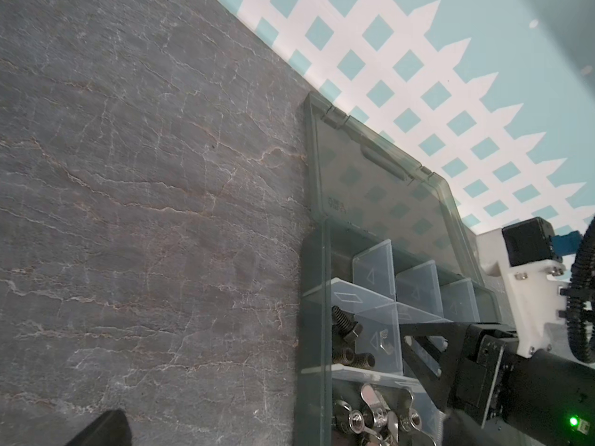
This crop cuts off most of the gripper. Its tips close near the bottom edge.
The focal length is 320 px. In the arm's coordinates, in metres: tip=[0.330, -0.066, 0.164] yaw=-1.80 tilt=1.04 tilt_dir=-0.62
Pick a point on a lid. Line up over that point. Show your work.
Lid: at (374, 188)
Where the gripper would land: (152, 424)
Gap right in the image ≈ 0.253 m
Gap up in the image ≈ 0.272 m
Image right, in the arm's axes = (cos(yaw), sin(yaw)) = (cos(-1.80), sin(-1.80)) = (-0.227, -0.974)
Image up, in the arm's axes = (-sin(yaw), cos(yaw)) = (0.974, -0.227)
Move = gap right · image right + gap up · image up = 0.253 · (-0.227, -0.974) + 0.272 · (0.974, -0.227) = (0.207, -0.308) m
Target = tip + move = (0.330, -0.066) + (0.207, -0.308) = (0.537, -0.374) m
Length of the move = √(0.207² + (-0.308)²) = 0.371 m
Lined up before the move (within 0.02 m)? 0.371 ≥ 0.02, so no
